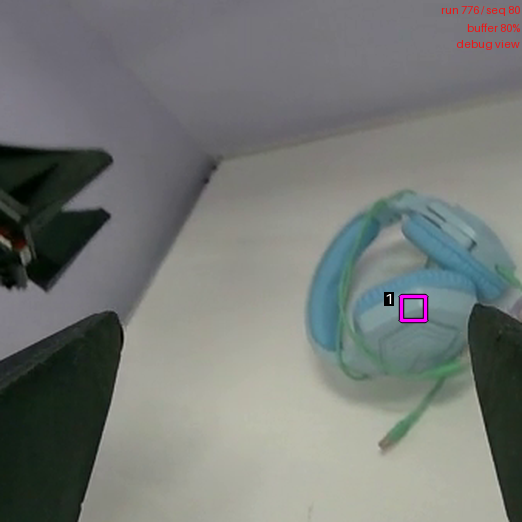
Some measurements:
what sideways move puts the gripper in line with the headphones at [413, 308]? For the headphones at [413, 308]: 8.3 centimeters right.
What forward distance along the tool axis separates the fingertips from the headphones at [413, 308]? 18.9 centimeters ahead.
